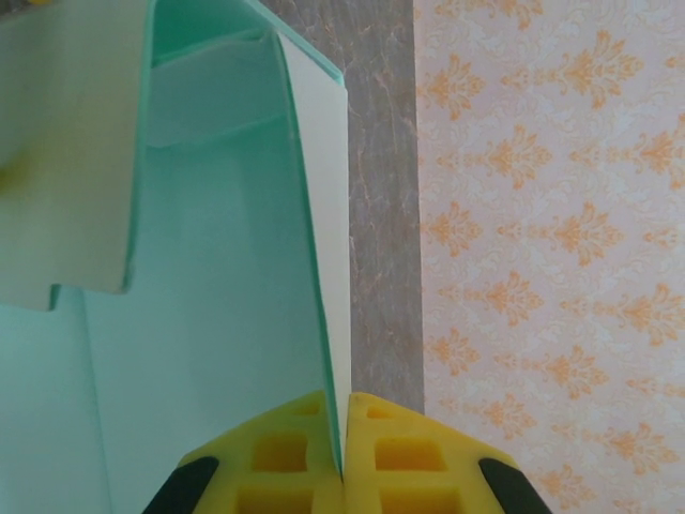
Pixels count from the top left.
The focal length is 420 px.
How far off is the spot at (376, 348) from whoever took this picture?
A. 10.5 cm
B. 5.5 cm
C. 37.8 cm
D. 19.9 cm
C
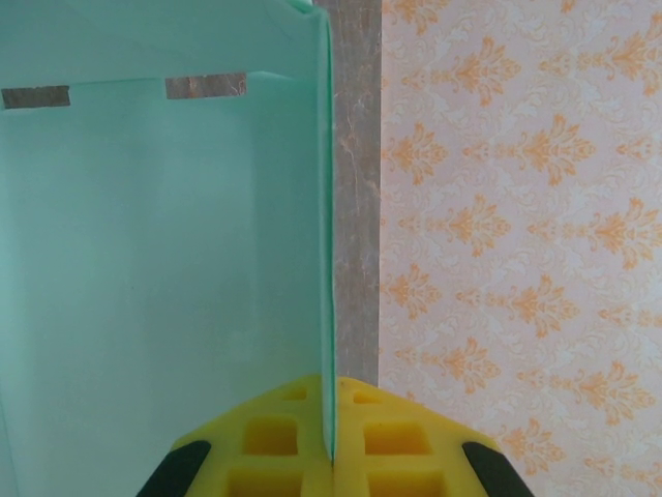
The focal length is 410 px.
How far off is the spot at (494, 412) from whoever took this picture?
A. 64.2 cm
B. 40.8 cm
B
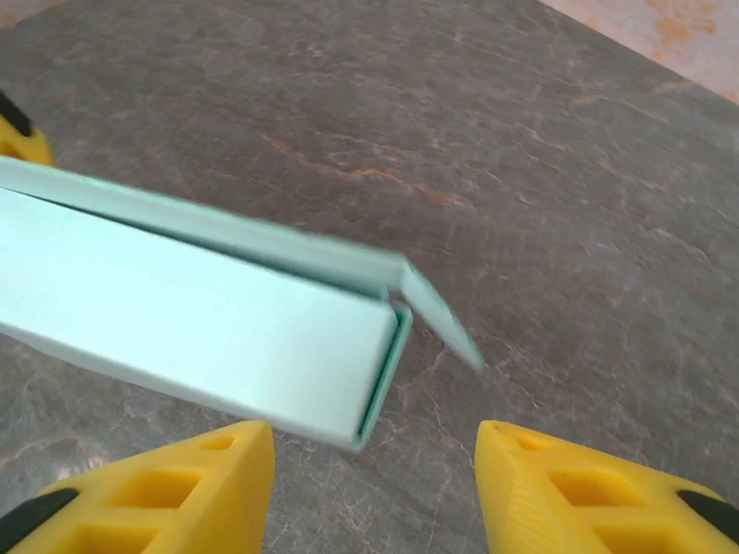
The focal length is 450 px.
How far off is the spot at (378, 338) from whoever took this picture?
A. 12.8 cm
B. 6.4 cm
A
